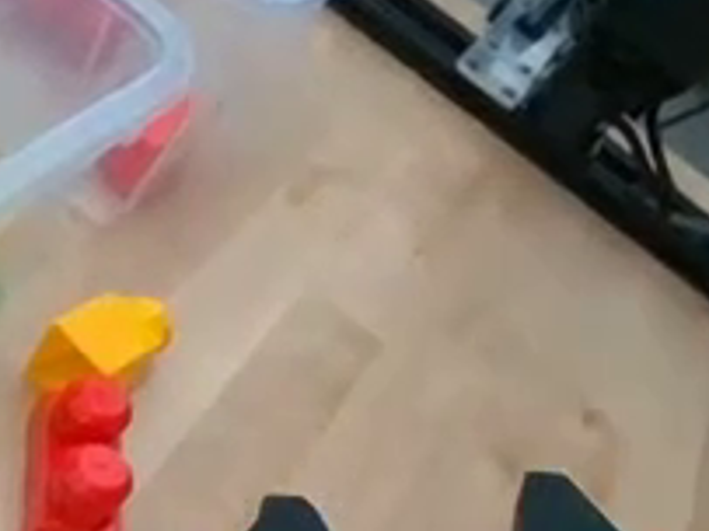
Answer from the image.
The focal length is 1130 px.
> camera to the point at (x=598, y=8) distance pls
80.2 cm
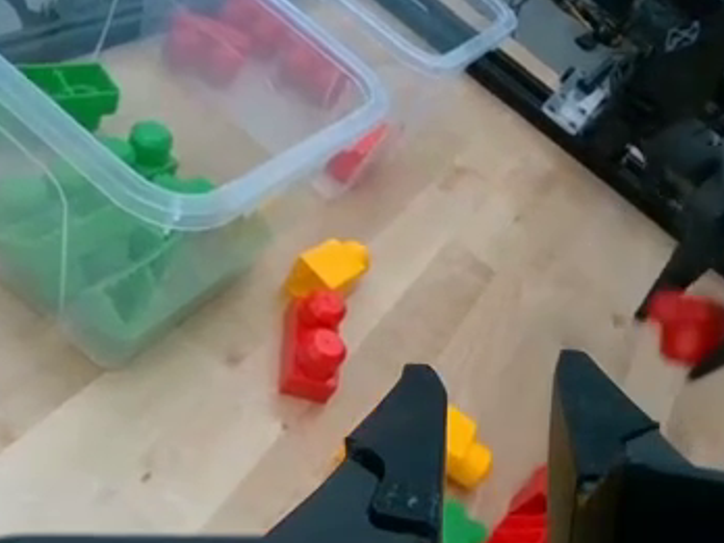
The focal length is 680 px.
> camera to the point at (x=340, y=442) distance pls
39.4 cm
